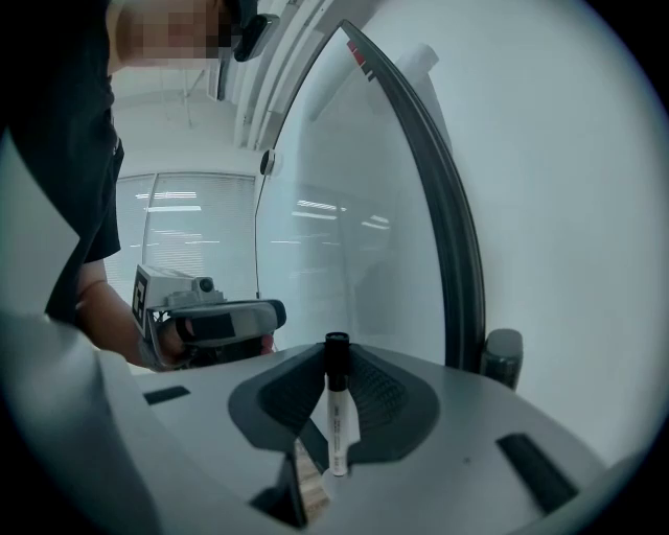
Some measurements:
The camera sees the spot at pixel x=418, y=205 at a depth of 3.5 in.
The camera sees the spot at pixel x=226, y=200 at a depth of 51.4 in.
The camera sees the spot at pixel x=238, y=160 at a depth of 53.8 in.
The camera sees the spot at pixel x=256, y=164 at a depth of 57.7 in.
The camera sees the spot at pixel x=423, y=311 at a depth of 3.5 in.
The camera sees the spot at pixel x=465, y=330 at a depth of 2.6 in.
